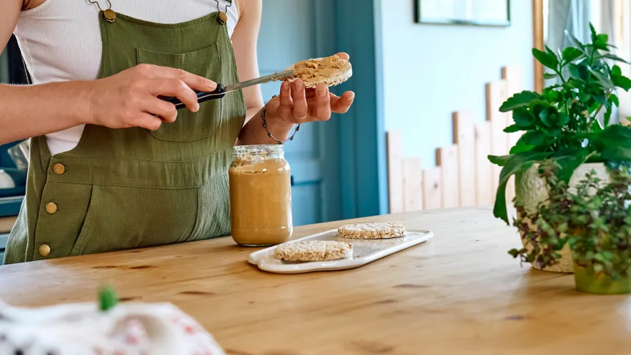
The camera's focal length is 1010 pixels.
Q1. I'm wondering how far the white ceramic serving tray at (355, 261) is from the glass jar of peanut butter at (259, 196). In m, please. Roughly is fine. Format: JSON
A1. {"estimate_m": 0.2}

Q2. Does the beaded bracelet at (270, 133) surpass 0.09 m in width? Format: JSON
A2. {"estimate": false}

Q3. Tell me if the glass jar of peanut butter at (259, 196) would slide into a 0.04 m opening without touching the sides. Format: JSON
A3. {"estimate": false}

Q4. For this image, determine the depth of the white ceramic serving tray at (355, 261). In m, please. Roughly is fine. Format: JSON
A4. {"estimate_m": 1.2}

